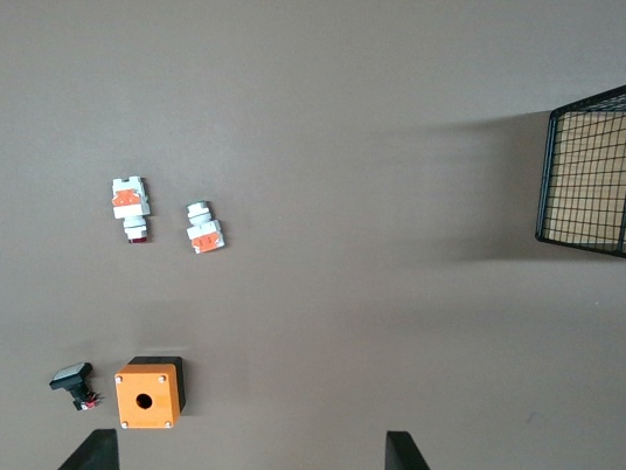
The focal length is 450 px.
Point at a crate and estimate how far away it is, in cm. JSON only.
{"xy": [595, 201], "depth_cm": 51.2}
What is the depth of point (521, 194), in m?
0.561
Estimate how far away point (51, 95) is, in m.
0.573
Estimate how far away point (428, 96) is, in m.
0.545
